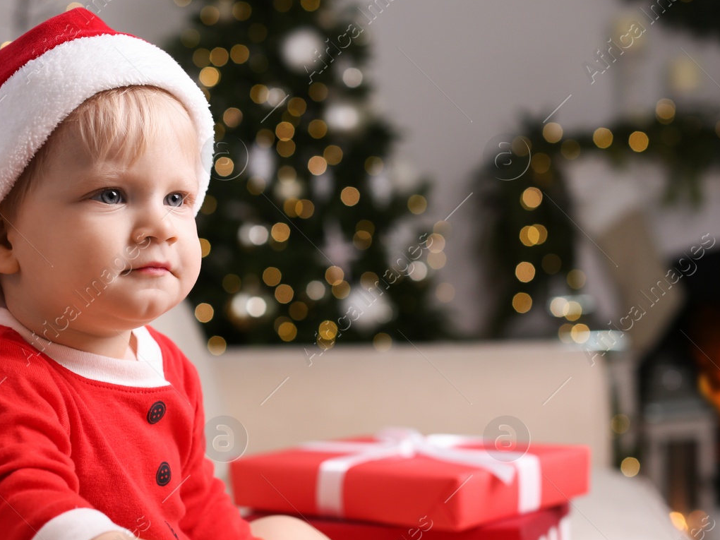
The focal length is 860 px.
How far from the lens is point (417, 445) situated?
3.53 feet

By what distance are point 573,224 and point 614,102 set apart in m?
0.61

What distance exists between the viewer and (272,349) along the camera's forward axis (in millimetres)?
2285

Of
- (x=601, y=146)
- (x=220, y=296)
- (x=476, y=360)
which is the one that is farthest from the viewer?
(x=601, y=146)

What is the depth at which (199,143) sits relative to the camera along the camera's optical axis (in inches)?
30.5

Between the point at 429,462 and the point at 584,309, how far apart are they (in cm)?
212

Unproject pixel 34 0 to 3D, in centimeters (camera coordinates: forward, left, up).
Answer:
(283, 105, 87)

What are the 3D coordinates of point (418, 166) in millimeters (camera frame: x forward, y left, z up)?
(3265, -222, 390)

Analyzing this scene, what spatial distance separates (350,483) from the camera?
942 millimetres

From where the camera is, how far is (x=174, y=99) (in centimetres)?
74

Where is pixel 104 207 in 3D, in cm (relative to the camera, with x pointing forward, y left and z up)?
(66, 19, 5)

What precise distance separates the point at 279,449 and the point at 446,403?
33 cm

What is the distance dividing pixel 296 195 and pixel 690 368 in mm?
1643

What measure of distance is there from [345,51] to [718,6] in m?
1.61

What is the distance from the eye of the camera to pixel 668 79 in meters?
3.29

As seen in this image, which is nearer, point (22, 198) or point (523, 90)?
point (22, 198)

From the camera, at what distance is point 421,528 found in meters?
0.91

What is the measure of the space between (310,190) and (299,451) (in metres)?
1.55

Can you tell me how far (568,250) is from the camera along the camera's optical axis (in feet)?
9.83

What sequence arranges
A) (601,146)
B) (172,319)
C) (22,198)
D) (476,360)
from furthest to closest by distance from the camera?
(601,146) → (476,360) → (172,319) → (22,198)

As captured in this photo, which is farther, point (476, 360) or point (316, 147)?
point (316, 147)

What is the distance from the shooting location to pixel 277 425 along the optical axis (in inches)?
62.5
